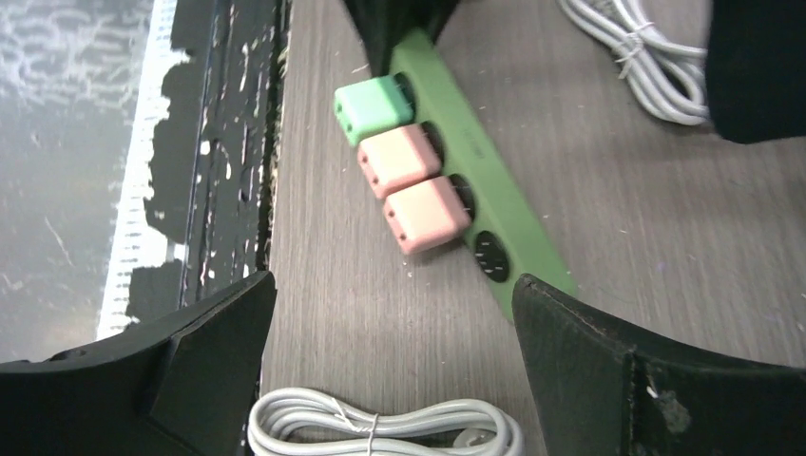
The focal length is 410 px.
Which way the pink plug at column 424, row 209 moves to reach the white strip, left or right in the image: left.
Moving the white strip over to the green cube adapter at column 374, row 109 requires a horizontal shift in the frame to the right.
Vertical direction in the photo, the green cube adapter to the white strip: down.
The way the pink plug must go, vertically in the frame, to land at the green cube adapter is up.
